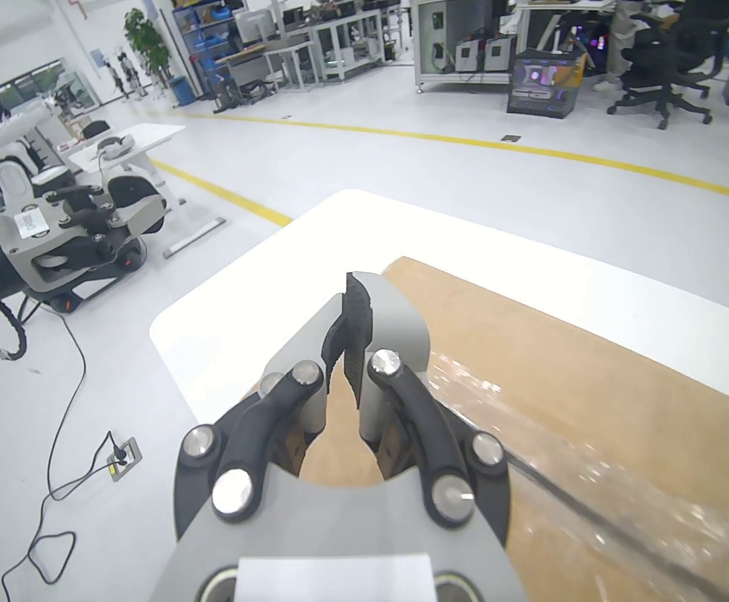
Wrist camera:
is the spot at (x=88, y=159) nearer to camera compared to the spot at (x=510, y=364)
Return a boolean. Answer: false
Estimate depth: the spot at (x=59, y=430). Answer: 1.10 m
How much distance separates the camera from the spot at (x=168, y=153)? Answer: 3.43 m
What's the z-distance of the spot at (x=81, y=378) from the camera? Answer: 1.27 m
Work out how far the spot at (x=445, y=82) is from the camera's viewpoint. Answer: 2.95 m
